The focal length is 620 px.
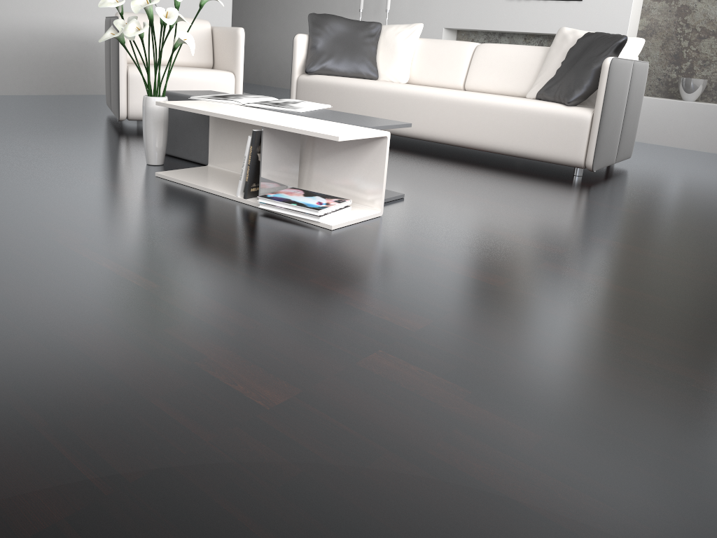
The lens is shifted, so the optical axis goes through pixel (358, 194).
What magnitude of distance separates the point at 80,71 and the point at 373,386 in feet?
16.6

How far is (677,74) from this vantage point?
5374mm

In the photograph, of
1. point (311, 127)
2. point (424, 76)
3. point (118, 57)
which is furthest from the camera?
point (424, 76)

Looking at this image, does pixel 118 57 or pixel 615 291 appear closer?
pixel 615 291

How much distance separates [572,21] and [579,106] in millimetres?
2574

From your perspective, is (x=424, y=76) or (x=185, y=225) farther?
(x=424, y=76)

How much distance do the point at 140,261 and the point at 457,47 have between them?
328 cm

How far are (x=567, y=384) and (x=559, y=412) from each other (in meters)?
0.11

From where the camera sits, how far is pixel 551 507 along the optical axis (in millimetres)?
857

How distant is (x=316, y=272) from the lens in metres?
1.67

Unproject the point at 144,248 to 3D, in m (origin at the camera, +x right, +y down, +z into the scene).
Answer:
(-0.60, 0.15, 1.74)

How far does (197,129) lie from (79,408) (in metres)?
2.04

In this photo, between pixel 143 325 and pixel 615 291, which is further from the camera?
pixel 615 291

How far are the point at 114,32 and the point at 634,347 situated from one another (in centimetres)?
221

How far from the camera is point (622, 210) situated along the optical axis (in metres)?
2.71

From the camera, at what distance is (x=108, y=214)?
2020 millimetres

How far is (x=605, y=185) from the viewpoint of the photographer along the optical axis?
10.7 ft

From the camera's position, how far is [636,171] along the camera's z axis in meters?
3.77

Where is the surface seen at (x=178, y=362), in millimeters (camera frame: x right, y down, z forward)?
(-337, 313, 1151)

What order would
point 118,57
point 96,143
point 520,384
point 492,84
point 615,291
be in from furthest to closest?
point 492,84, point 118,57, point 96,143, point 615,291, point 520,384

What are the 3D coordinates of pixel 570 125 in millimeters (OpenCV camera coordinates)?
(1150, -380, 3349)

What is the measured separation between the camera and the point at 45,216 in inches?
76.8

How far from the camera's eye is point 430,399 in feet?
3.61
